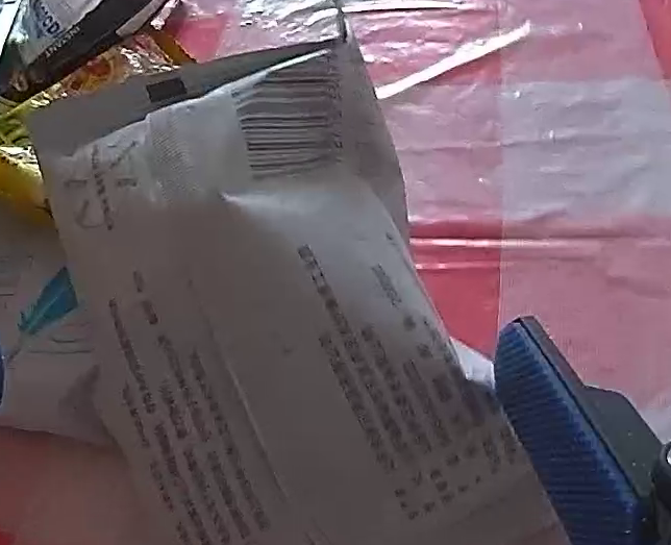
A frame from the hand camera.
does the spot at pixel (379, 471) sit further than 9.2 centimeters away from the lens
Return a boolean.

true

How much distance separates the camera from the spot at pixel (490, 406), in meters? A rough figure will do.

0.12 meters

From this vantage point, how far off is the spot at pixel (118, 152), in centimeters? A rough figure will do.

14 centimeters

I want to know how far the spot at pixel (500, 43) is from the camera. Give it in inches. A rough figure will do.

8 inches

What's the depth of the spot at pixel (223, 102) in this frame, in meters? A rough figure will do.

0.13 meters

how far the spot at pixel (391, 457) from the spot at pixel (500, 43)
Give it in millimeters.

156 millimeters

